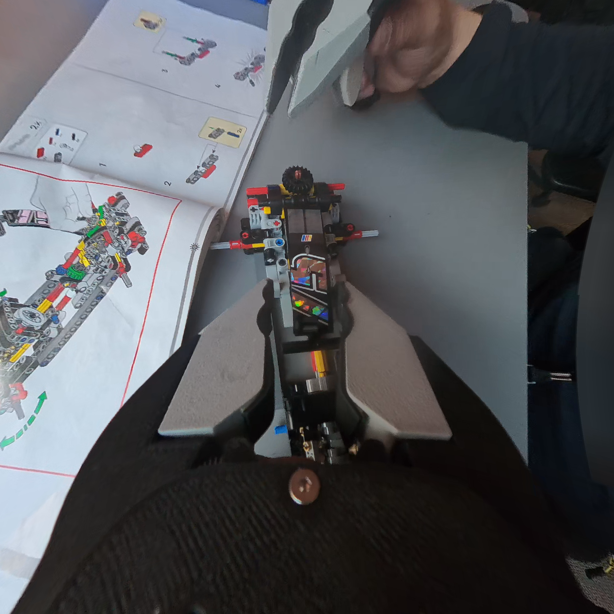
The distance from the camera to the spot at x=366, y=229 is 234 millimeters.
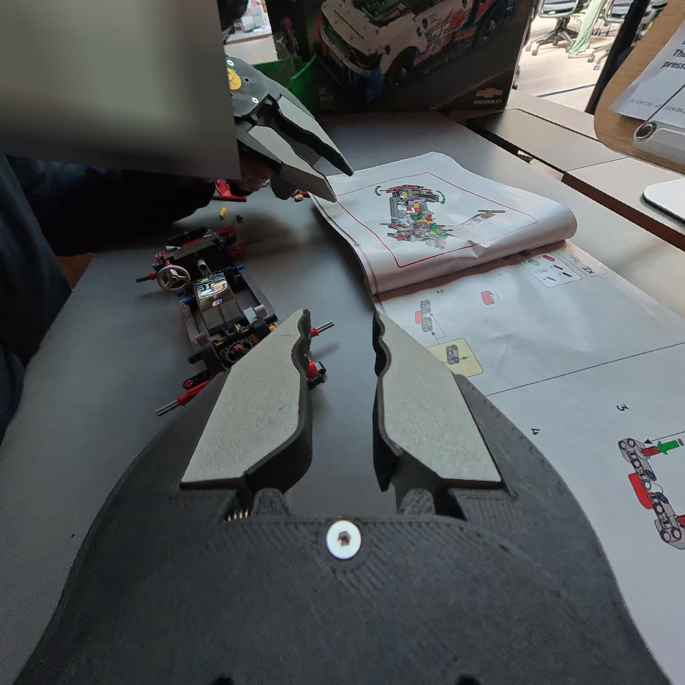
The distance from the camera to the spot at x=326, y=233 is 331 millimeters.
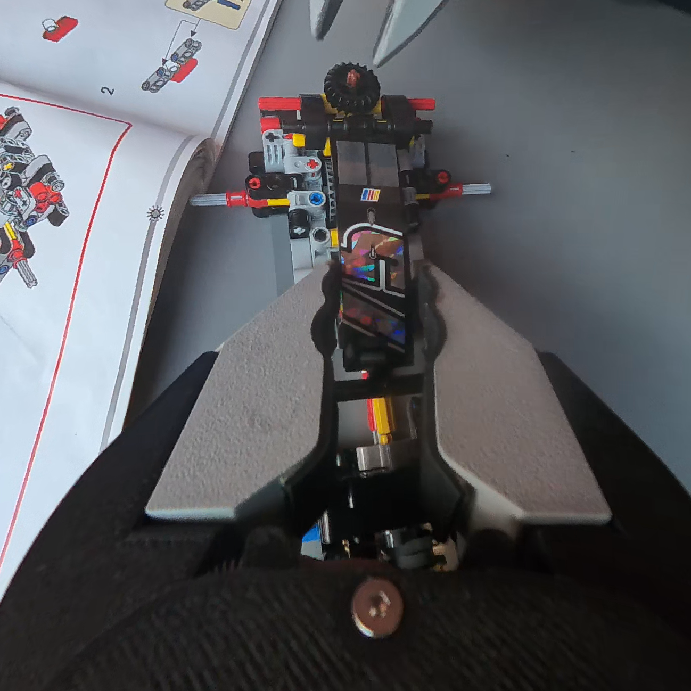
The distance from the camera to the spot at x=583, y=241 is 210 millimeters.
